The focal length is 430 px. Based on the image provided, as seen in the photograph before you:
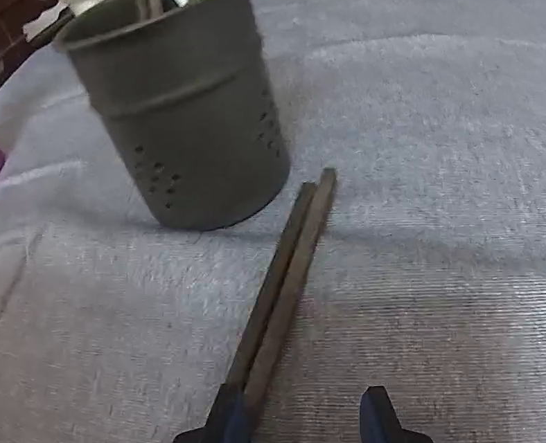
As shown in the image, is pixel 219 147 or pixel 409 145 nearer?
pixel 219 147

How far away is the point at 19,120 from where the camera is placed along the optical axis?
349 millimetres

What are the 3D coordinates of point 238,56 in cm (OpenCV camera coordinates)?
(-1.2, -5.8, 14.0)

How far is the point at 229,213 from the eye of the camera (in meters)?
0.179

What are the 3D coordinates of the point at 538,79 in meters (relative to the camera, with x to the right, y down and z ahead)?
(0.169, -0.100, 0.229)

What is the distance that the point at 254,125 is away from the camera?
6.45 inches

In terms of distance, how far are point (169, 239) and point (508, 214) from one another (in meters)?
0.150

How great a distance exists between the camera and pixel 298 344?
142 millimetres

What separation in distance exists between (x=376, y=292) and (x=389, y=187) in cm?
5.6

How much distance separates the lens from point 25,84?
422 millimetres

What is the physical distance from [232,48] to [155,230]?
0.096m

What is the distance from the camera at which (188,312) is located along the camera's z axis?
162 millimetres

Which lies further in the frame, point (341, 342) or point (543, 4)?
point (543, 4)

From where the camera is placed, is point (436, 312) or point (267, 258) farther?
point (267, 258)

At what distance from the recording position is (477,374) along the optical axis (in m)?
0.122

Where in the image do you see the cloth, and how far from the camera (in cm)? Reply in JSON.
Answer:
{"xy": [535, 212], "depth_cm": 16.0}

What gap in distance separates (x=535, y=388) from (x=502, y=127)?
0.469 feet

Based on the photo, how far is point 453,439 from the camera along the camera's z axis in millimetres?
110
